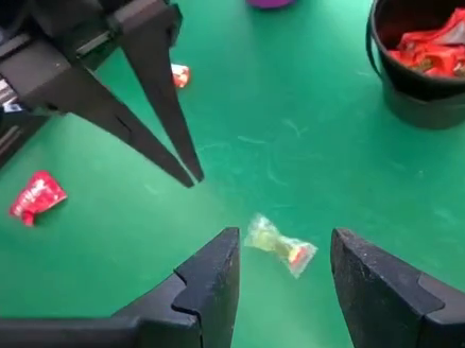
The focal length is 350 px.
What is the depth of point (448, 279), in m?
0.34
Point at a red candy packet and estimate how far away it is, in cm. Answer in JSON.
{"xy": [42, 194], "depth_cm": 48.6}
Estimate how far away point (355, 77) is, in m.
0.44
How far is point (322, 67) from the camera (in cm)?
45.4
